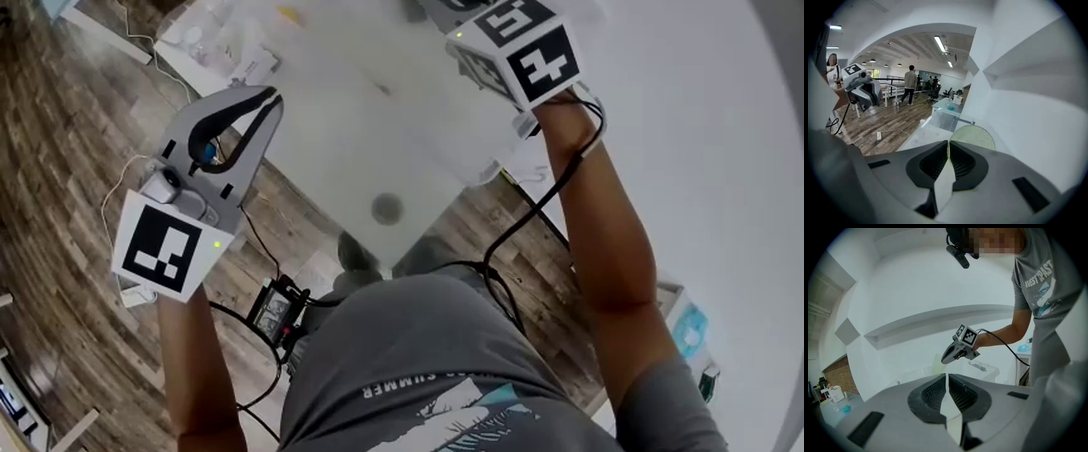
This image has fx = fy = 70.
[INFO] closest to lens, the point at (968, 329) or the point at (973, 297): The point at (968, 329)
[INFO] camera range to the point at (986, 353): 66.0cm
[INFO] farther from lens, the point at (899, 297) or the point at (968, 341): The point at (899, 297)
[INFO] nearer item, the point at (986, 327) vs the point at (908, 296): The point at (908, 296)
[INFO] 3D distance between the point at (973, 297) and the point at (986, 327): 36.7cm
[INFO] straight-line distance the point at (986, 353) to the point at (968, 341): 55.7cm
[INFO] d(the point at (899, 297), the point at (968, 329)): 60.1cm
